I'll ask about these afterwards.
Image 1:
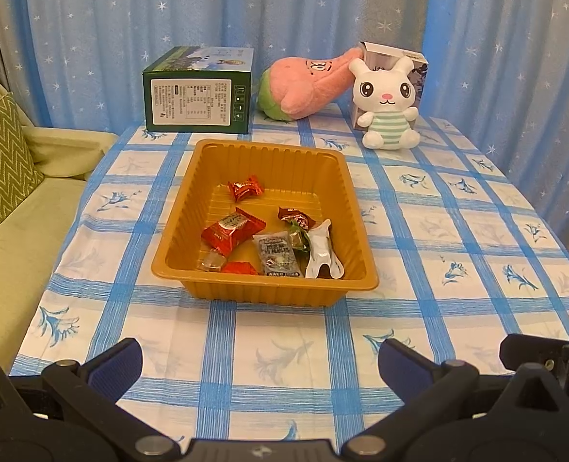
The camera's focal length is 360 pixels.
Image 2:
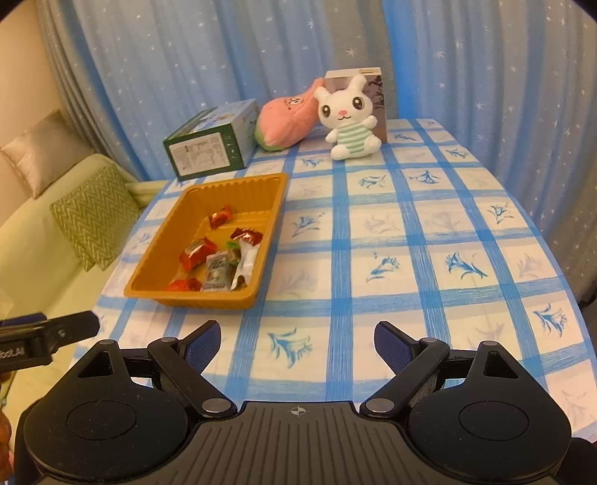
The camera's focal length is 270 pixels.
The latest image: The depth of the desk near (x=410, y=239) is 0.40 m.
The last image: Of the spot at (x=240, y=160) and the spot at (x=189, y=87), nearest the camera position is the spot at (x=240, y=160).
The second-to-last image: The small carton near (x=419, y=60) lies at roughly 0.65 m from the camera.
